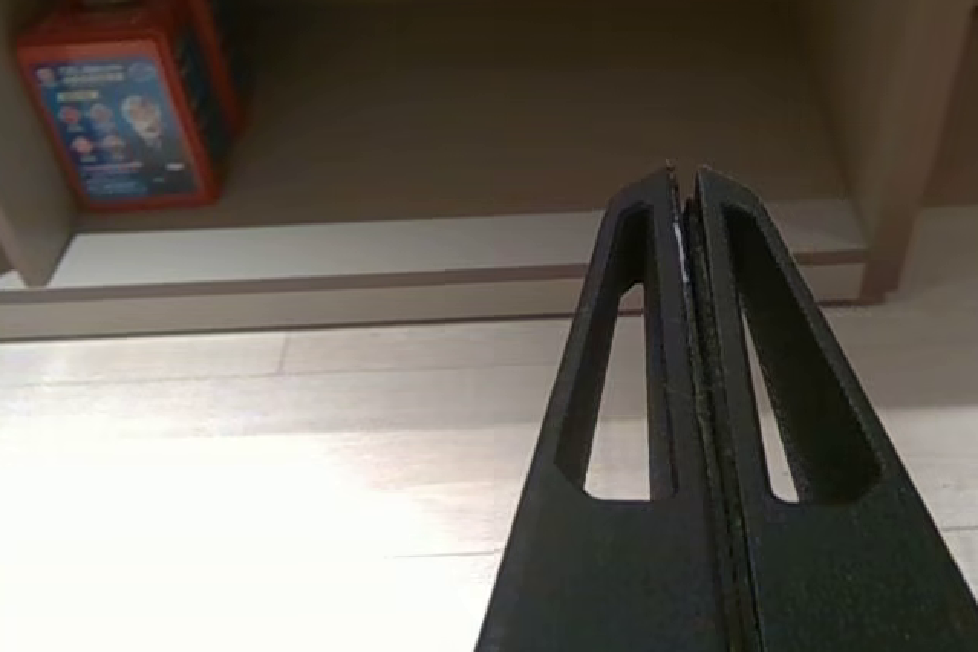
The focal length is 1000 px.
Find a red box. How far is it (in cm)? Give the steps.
Location: (112, 60)
Edge pixels: (96, 11), (158, 207)
Size in pixels = √((158 - 96)² + (207 - 11)²) = 206 px
True size ≈ 19.8 cm
Distance from the camera = focal length · true size / size in pixels = 1000 · 19.8 / 206 = 96.1 cm
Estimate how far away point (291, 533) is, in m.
0.82
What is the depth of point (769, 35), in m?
1.20
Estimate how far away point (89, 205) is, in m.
0.99
